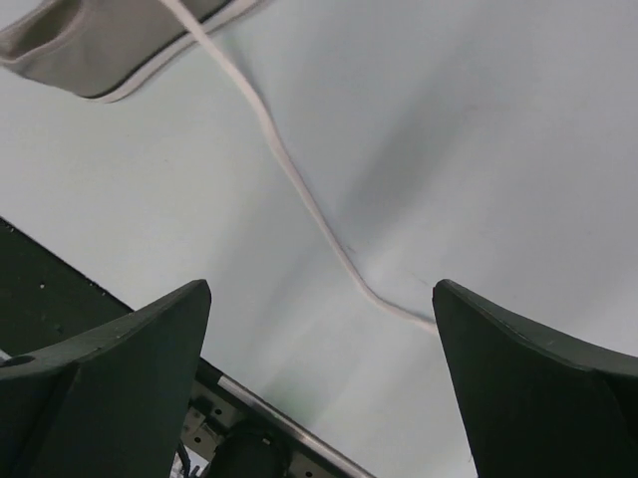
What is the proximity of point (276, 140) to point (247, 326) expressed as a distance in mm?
160

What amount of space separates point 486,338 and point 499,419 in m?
0.020

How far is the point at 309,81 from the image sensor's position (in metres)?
0.286

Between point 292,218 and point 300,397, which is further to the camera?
point 300,397

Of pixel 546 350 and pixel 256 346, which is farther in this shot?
pixel 256 346

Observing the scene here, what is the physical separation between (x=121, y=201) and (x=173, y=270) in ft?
0.240

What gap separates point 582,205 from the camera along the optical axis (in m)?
0.277

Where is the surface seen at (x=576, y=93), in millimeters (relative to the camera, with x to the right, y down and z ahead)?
(171, -100, 261)

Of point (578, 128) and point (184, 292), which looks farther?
point (578, 128)

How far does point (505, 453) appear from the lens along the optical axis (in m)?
0.092

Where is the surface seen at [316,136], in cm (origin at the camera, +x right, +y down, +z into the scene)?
(-0.5, -7.9, 29.4)

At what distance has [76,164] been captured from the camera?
327mm

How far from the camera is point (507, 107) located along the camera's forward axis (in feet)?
0.885

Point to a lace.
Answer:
(303,192)

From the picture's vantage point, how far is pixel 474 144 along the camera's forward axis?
0.915 ft

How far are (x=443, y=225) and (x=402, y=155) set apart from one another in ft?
0.201

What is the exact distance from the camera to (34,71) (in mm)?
253

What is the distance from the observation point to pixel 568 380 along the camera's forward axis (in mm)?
68
